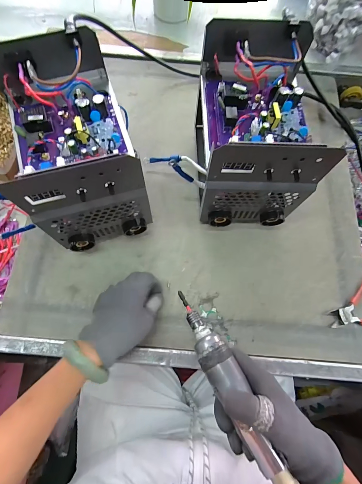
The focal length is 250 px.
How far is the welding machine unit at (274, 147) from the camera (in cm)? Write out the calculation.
Edge pixels: (270, 20), (270, 226)
Physical span: about 32.0 cm
Apparent span = 226 - 20 = 206 px
Depth = focal length * physical span / apparent span = 250 * 32.0 / 206 = 38.8 cm
